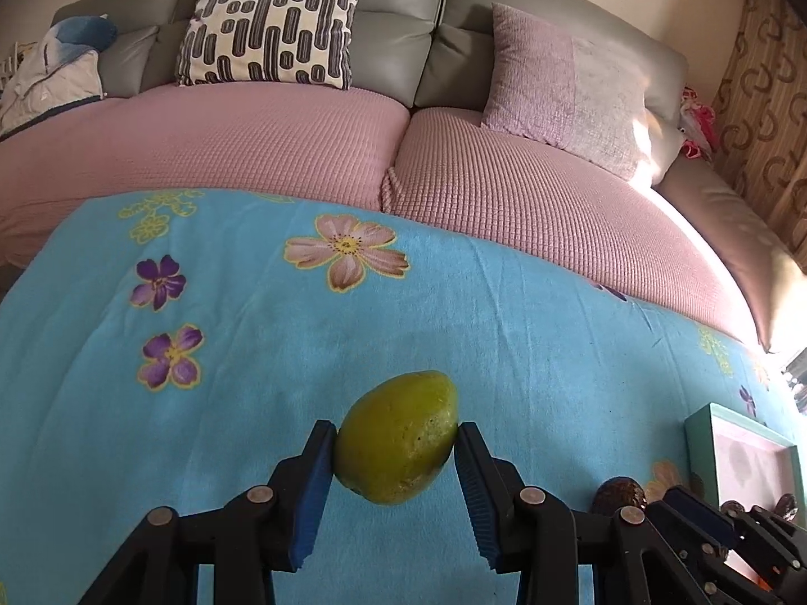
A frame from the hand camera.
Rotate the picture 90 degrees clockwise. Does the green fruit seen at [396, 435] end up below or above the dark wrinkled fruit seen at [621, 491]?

above

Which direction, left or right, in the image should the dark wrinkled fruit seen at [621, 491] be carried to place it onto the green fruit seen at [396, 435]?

left

